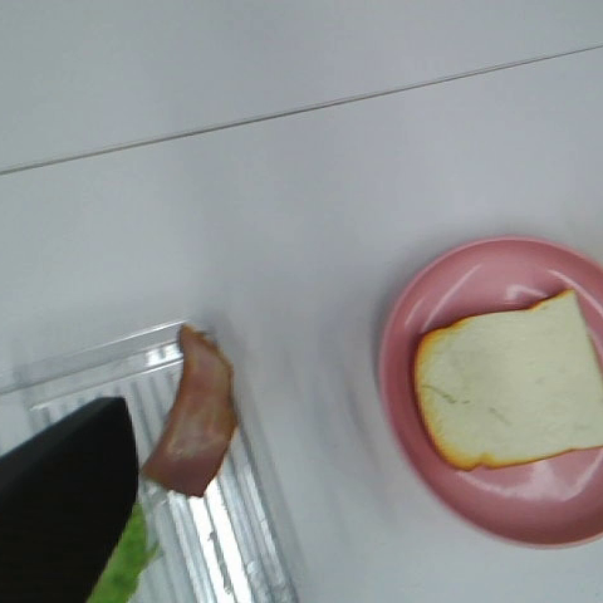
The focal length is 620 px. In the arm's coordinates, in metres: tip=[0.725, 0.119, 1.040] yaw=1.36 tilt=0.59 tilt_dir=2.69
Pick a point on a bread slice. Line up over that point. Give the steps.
Bread slice: pixel (511, 390)
Where the gripper would land: (299, 412)
Offset right in the picture: about 0.141 m
Offset up in the picture: about 0.017 m
Picture right, in the arm's axes = (cos(yaw), sin(yaw)) = (cos(1.36), sin(1.36)) = (0.209, 0.978)
Picture up, in the arm's axes = (-sin(yaw), cos(yaw)) = (-0.978, 0.209)
Move = offset right * picture right + offset up * picture up = 0.141 * (0.209, 0.978) + 0.017 * (-0.978, 0.209) = (0.013, 0.141) m
Goal = tip + move = (0.725, 0.119) + (0.013, 0.141) = (0.738, 0.260) m
Distance to move = sqrt(0.013^2 + 0.141^2) = 0.142 m
Lined up before the move (within 0.02 m)? 0.142 >= 0.02, so no
